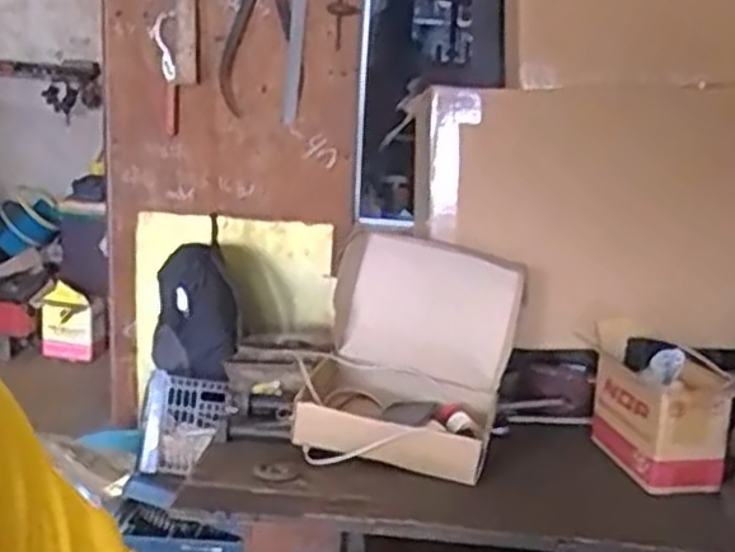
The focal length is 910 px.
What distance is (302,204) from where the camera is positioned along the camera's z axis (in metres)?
2.139

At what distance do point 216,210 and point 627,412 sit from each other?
1163 mm

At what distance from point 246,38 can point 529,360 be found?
0.970 meters

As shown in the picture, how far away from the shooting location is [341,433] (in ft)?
4.125

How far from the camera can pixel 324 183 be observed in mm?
2163

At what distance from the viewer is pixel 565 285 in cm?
182.6

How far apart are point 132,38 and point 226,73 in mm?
217

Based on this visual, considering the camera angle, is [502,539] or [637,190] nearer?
[502,539]

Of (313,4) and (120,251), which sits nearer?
(313,4)

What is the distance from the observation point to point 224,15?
2.001 meters

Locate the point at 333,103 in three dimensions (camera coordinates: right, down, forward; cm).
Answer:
(-7.7, -39.4, 209.6)

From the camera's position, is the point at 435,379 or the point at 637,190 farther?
the point at 637,190

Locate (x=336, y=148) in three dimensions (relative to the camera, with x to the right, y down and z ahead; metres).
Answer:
(-0.073, -0.298, 2.134)

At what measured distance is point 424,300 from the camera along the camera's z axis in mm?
1458

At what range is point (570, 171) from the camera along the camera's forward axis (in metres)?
1.788

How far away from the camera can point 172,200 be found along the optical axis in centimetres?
215.5

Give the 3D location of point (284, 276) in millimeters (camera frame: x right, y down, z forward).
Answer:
(-201, 2, 2210)

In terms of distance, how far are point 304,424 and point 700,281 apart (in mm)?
789

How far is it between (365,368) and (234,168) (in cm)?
84.6

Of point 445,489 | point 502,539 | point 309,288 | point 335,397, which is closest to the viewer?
point 502,539

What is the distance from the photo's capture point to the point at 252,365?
5.380 feet

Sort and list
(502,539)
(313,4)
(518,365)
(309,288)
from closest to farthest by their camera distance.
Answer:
(502,539) < (518,365) < (313,4) < (309,288)

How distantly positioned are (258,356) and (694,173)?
84.1 centimetres
